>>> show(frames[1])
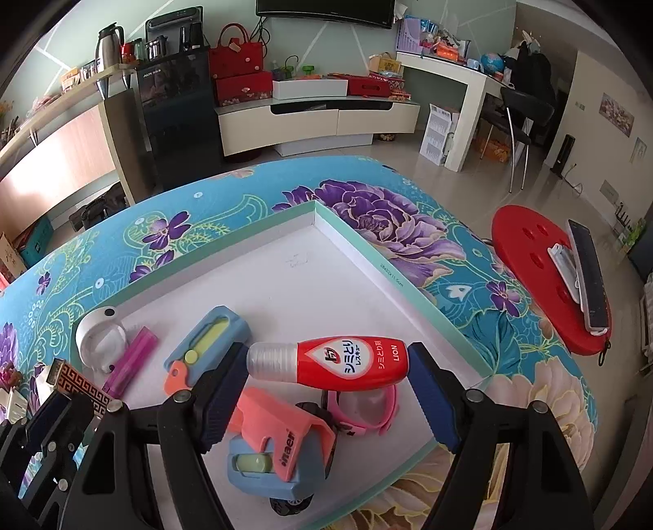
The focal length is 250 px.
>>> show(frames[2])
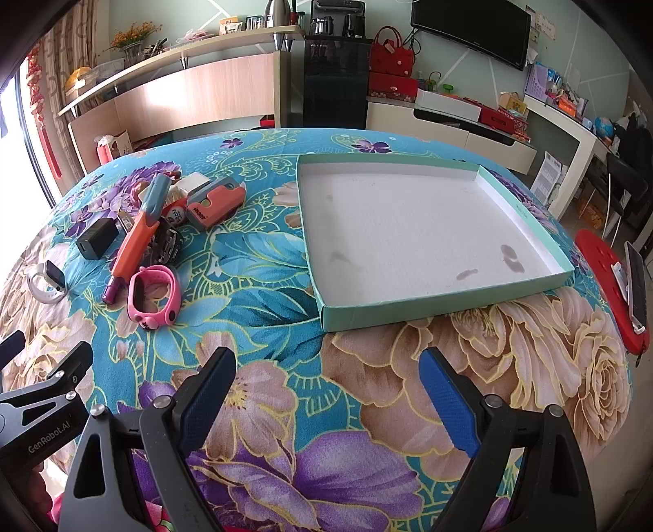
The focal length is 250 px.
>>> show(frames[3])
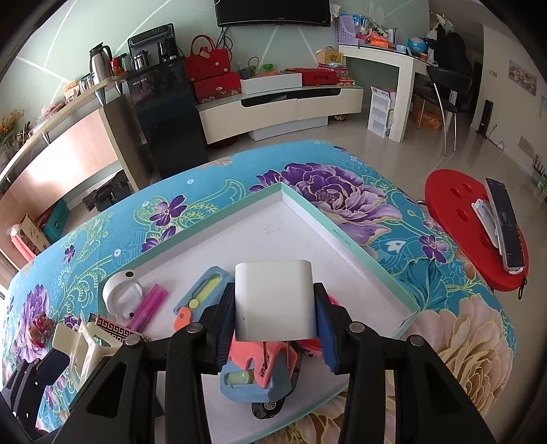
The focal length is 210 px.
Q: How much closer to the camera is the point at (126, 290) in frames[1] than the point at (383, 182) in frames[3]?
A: 13.4 cm.
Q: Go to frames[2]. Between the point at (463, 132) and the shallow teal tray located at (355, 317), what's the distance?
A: 157.4 cm.
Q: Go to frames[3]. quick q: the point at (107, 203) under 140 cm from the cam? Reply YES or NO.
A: YES.
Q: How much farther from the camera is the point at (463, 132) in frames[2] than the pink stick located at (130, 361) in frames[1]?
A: 98.8 cm.
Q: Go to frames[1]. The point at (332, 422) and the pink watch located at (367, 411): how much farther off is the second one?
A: 2.2 cm.
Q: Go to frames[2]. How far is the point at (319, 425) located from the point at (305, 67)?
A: 136.0 cm.
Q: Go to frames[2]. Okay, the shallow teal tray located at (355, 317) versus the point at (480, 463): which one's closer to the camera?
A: The point at (480, 463).
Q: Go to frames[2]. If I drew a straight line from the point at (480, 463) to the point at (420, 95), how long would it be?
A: 162.8 cm.
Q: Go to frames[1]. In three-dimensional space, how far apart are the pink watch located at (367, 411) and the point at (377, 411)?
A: 0.7 cm.
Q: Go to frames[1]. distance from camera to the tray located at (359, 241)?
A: 22.2 cm.
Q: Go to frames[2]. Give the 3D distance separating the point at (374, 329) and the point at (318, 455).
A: 9.4 cm.
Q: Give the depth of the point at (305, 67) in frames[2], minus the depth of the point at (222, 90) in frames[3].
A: -22.2 cm.
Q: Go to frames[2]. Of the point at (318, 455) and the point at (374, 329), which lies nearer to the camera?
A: The point at (318, 455).
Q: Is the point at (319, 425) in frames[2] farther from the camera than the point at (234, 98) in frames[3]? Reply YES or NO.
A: NO.
